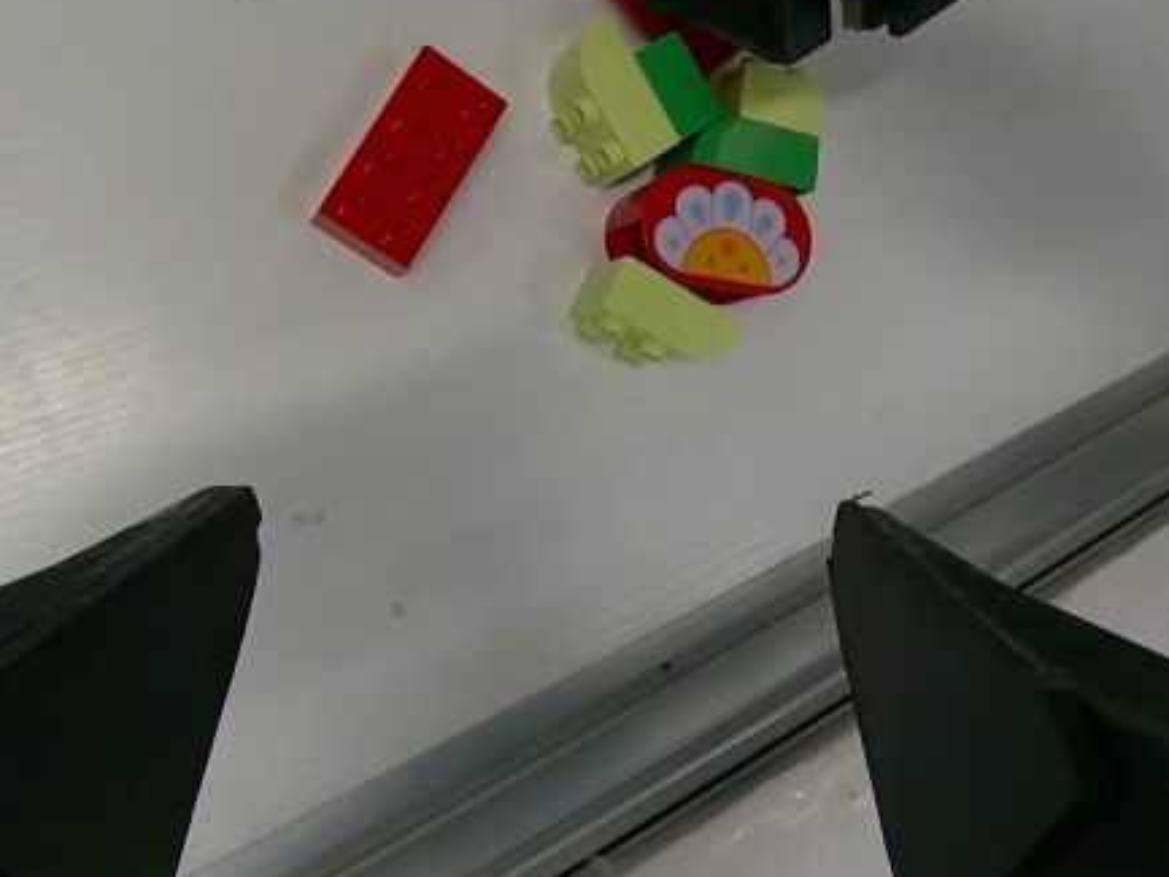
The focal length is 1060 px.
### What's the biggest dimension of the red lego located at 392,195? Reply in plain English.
The object referred to as the red lego located at 392,195 is roughly 0.066 m long.

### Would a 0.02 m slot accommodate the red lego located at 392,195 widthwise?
No

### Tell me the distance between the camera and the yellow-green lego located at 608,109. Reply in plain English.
The yellow-green lego located at 608,109 appears at a camera distance of 0.334 m.

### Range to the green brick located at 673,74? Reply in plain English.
The distance between the lens and the green brick located at 673,74 is 0.342 m.

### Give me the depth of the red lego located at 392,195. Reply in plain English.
Relative to the camera, the red lego located at 392,195 sits at a depth of 0.318 m.

